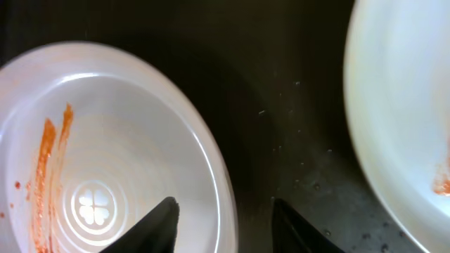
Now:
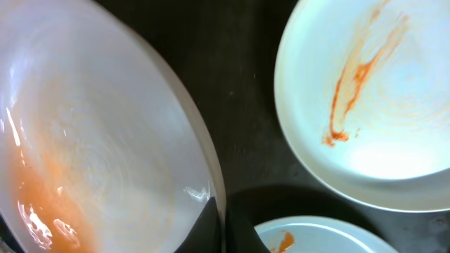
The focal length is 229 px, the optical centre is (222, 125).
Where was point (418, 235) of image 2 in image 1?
out of view
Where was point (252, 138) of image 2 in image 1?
[301, 183]
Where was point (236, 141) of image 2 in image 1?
[274, 189]
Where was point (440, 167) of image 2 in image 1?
out of view
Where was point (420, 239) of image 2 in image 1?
out of view
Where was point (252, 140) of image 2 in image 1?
[300, 187]
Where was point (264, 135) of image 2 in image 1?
[322, 180]
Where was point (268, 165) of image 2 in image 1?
[330, 230]
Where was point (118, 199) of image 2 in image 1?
out of view
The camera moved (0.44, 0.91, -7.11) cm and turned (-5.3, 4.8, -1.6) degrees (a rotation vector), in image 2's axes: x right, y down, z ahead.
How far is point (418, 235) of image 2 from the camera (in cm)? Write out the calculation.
Same point in image 1: out of view, so can't triangulate
Depth by eye: about 18.2 cm
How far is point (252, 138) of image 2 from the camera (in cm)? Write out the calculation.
Same point in image 1: (301, 183)
Lens distortion: small
Without the rotation = (301, 183) rotated by (5.3, -4.8, 1.6) degrees = (278, 162)
Disparity in x = 278 - 252 = 26 px
Pixels from centre = 278 - 222 = 56 px
Depth = (focal length * move right - pixels from centre * move ahead) / disparity = (229 * 0.44 - 56 * (-7.11)) / 26 = (100.76 - (-398.16)) / 26 = 498.92 / 26 = 19.2 cm
